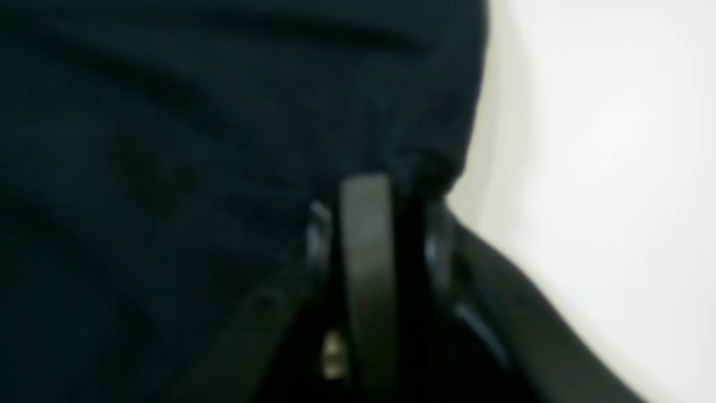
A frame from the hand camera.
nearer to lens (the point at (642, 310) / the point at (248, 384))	the point at (248, 384)
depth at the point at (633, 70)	4.7 inches
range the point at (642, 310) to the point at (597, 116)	1.7 inches
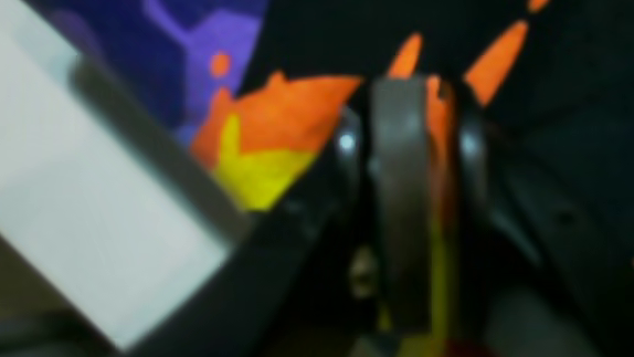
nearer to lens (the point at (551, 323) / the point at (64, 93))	the point at (551, 323)
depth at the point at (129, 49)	5.6 inches
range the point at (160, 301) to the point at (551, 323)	4.1 inches
